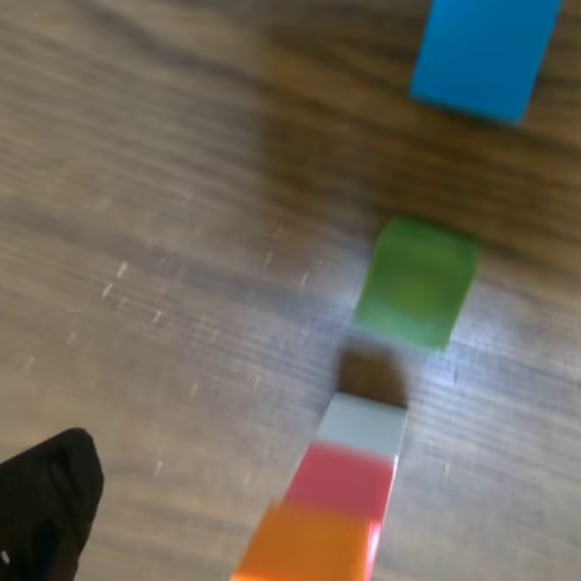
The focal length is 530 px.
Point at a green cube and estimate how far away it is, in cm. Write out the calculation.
Location: (417, 283)
Endpoints: (370, 270), (464, 300)
Span in the image = sqrt((464 - 370)**2 + (300 - 270)**2) = 99 px
Real span ~ 2.5 cm
Depth = focal length * real span / span in the image = 530 * 2.5 / 99 = 13.4 cm
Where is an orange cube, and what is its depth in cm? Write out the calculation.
Location: (313, 547)
Endpoints: (252, 542), (376, 542)
Span in the image = 376 - 252 = 124 px
Real span ~ 2.9 cm
Depth = focal length * real span / span in the image = 530 * 2.9 / 124 = 12.4 cm
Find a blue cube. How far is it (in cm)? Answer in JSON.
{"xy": [488, 58], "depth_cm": 11.5}
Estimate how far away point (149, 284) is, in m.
0.181
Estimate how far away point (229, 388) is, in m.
0.187
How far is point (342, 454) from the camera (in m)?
0.151
